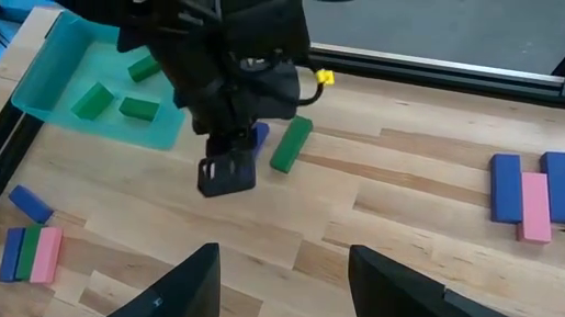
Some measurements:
Prompt: If we keep only the pixel columns to the right of the small pink block at x=534, y=226's center, is the green block at x=301, y=126's center kept?
Response: No

Prompt: If sunlight bounced off a mirror at the green block at x=301, y=126 and landed on the small pink block at x=534, y=226, which way in the frame would the reflected light travel, left or right?
Response: Right

Prompt: If the picture loses rows of pixels from its top, does the green block at x=301, y=126 outlast the small pink block at x=534, y=226?
Response: No

